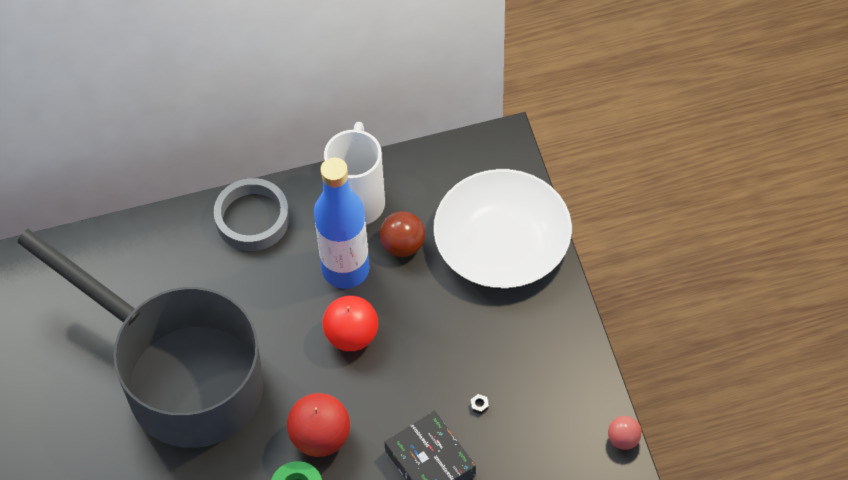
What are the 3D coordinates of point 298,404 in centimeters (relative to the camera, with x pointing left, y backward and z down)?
(14.7, -236.2, 19.3)

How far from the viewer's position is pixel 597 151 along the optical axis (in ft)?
10.928

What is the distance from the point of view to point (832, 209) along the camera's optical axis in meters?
3.263

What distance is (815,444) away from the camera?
3.053 meters

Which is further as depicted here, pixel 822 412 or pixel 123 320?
pixel 822 412

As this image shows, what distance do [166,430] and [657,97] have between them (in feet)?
4.320

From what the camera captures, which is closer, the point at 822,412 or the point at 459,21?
the point at 459,21

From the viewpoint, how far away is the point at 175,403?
7.965ft

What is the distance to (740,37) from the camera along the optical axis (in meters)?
3.442

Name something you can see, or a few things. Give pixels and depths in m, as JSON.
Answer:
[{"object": "bowl", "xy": [502, 228], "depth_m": 2.542}, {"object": "ball", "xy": [402, 234], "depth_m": 2.484}]

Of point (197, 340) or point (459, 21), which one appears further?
point (459, 21)

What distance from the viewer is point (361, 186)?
8.118 feet

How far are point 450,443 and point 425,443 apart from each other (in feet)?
0.097

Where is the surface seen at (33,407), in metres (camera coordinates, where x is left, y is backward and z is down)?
(0.473, -2.434, 0.203)

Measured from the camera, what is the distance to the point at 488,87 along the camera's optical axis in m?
2.804

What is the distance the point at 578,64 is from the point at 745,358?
0.612m

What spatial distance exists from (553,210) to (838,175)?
92.4 cm

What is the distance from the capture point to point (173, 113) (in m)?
2.654
